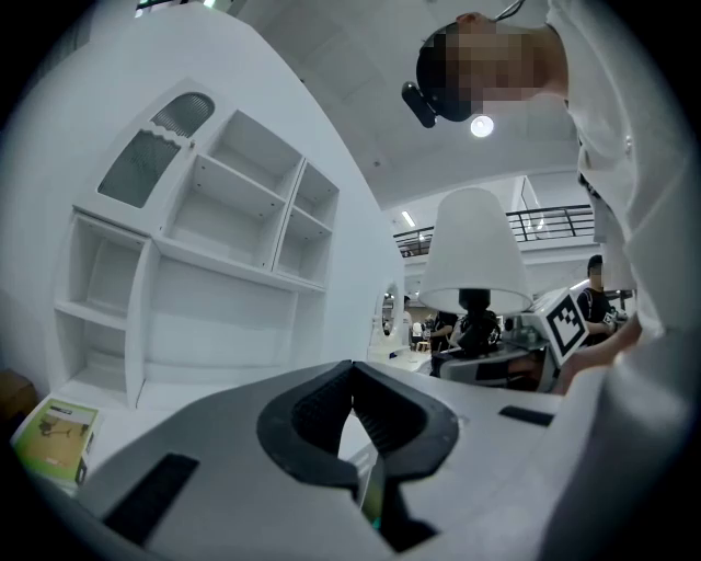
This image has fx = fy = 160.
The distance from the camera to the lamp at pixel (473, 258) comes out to 17 cm.
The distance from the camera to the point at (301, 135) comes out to 102 cm.
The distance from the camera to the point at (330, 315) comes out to 114 cm.
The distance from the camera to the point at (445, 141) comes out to 348 cm.
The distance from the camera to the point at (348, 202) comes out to 145 cm.
